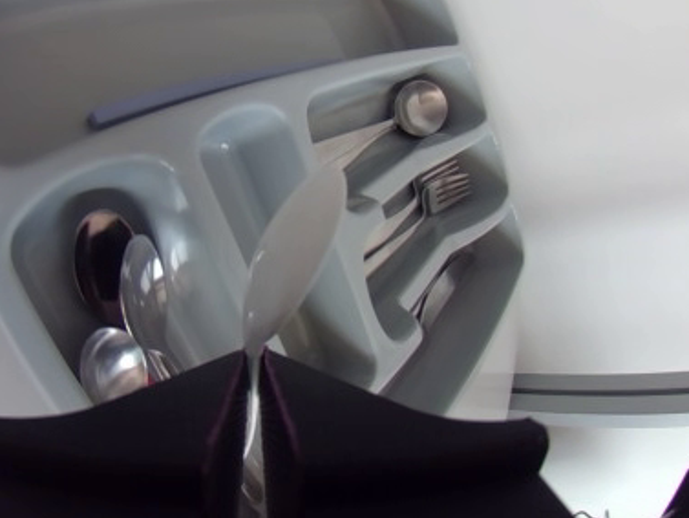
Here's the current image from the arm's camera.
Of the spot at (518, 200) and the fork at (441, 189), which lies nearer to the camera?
The fork at (441, 189).
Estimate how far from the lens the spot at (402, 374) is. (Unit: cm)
Roughly 26.7 cm.
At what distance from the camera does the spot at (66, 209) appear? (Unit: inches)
Roughly 4.2 in.
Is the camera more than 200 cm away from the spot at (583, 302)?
No.
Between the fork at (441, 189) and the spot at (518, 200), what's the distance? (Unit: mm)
Roughly 376 mm.
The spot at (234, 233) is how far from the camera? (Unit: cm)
Roughly 16.7 cm.
